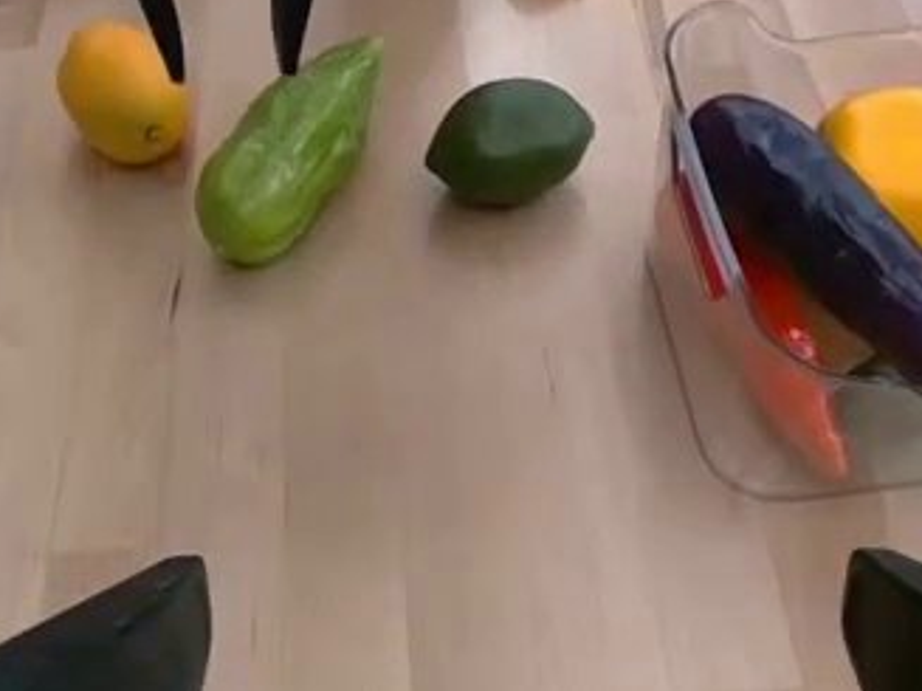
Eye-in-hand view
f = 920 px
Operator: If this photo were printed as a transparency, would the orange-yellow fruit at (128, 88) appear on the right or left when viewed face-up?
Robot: left
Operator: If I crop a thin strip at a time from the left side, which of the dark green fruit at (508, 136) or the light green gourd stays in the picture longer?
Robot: the dark green fruit
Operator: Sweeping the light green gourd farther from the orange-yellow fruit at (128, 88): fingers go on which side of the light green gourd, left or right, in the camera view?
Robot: left
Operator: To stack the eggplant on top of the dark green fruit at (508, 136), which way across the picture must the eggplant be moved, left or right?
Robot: left
